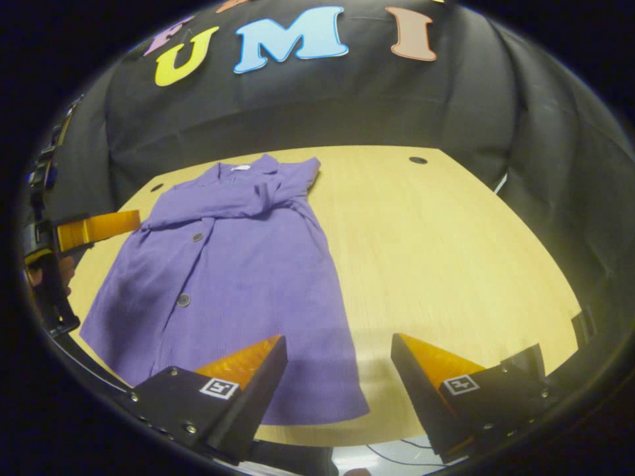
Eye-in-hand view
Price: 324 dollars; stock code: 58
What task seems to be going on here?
Folding a garment
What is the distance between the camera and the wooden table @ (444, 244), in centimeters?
~27.8 cm
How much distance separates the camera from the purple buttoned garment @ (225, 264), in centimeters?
~28.2 cm
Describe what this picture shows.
A wide-angle view shows a purple buttoned garment lying on a light wooden table with gripper jaws in front of it, and colorful letters on a dark cloth backdrop behind.
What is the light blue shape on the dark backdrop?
It is a decorative letter M.
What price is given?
324 dollars
